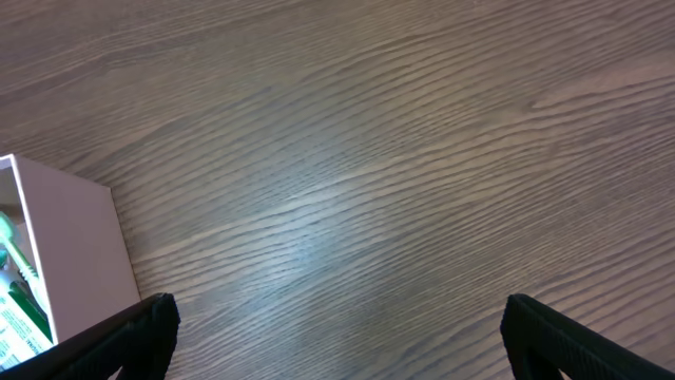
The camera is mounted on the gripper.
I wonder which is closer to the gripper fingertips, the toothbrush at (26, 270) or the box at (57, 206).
The box

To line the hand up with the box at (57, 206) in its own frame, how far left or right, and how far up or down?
Left by 20.4 cm and down by 4.4 cm

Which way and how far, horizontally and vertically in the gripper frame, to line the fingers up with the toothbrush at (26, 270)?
Left by 24.6 cm and down by 10.0 cm

